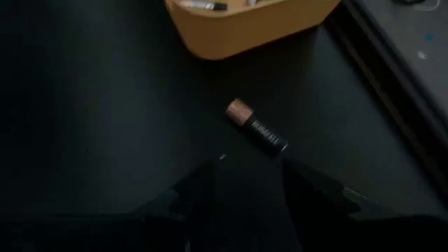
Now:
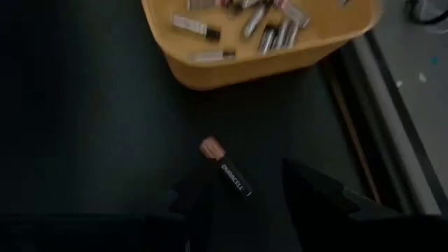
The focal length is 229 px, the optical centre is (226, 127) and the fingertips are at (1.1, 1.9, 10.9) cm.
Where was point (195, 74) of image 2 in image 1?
[207, 29]
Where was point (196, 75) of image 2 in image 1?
[208, 30]
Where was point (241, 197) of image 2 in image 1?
[276, 152]
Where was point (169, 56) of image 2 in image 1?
[174, 5]
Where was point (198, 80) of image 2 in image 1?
[209, 39]
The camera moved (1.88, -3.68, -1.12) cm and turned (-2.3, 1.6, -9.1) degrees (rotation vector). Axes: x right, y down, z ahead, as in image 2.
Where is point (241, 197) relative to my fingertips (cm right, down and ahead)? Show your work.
In image 1: (276, 152)
Lens distortion: small
Without the rotation = (276, 152) rotated by (2.3, -1.6, 9.1) degrees = (265, 150)
Shift in y = 150 - 197 = -47 px
Pixels from centre = 150 - 127 = 23 px
Depth = (focal length * move down - pixels from centre * move ahead) / shift = (229 * (-3.68) - 23 * (-1.12)) / (-47) = (-842.72 - (-25.76)) / (-47) = -816.96 / (-47) = 17.4 cm
Right of the camera = (x - centre x) * depth / focal length = (241 - 226) * 17.4 / 229 = 1.1 cm
Down from the camera = (y - centre y) * depth / focal length = (197 - 127) * 17.4 / 229 = 5.3 cm
From the fingertips = (right, down, depth) - fingertips = (1.1, 5.3, 17.4) - (1.1, 1.9, 10.9) = (0.0, 3.4, 6.5) cm
Between the fingers? no
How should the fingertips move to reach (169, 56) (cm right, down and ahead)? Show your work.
In image 1: (174, 5)
Lens distortion: small
Without the rotation = (174, 5) rotated by (2.3, -1.6, 9.1) degrees = (187, -15)
Shift in y = -15 - 56 = -71 px
Pixels from centre = -15 - 127 = -142 px
Depth = (focal length * move down - pixels from centre * move ahead) / shift = (229 * (-3.68) - (-142) * (-1.12)) / (-71) = (-842.72 - 159.04) / (-71) = -1001.76 / (-71) = 14.1 cm
Right of the camera = (x - centre x) * depth / focal length = (169 - 226) * 14.1 / 229 = -3.5 cm
Down from the camera = (y - centre y) * depth / focal length = (56 - 127) * 14.1 / 229 = -4.4 cm
From the fingertips = (right, down, depth) - fingertips = (-3.5, -4.4, 14.1) - (1.1, 1.9, 10.9) = (-4.6, -6.3, 3.2) cm
Between the fingers? no
